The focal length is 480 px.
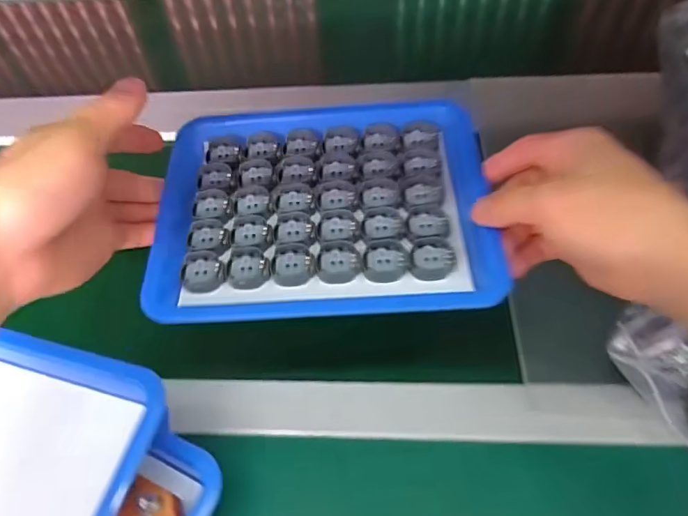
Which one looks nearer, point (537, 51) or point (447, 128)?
point (447, 128)

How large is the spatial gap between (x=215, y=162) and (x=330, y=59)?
0.649 metres

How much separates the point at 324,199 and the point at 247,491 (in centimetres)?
26.7

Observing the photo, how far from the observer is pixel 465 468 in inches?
16.62

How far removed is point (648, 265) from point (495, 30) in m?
0.801

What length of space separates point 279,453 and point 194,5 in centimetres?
76.3

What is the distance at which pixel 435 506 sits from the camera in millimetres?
420

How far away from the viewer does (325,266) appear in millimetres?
309

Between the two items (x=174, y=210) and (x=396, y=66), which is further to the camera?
(x=396, y=66)

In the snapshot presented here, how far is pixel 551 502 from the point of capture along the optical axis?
0.383m

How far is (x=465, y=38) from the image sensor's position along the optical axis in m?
0.903

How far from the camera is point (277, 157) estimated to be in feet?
1.176

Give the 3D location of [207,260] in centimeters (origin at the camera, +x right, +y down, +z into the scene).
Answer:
(-9.0, 0.1, 31.2)

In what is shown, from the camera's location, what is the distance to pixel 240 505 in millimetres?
414

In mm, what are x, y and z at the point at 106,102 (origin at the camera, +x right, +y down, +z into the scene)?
(-117, -77, 233)

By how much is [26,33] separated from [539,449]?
1.048m

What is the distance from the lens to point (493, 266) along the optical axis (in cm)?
29.2

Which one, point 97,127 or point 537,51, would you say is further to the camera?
point 537,51

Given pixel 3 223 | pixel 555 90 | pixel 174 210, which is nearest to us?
pixel 3 223

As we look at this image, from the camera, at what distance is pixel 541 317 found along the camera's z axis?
409mm

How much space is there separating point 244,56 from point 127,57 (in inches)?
8.74

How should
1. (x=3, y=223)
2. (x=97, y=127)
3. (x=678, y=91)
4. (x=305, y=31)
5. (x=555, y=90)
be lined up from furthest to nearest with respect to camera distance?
(x=305, y=31)
(x=555, y=90)
(x=678, y=91)
(x=97, y=127)
(x=3, y=223)

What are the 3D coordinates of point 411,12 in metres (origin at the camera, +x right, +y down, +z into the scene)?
(0.119, -0.438, 0.867)
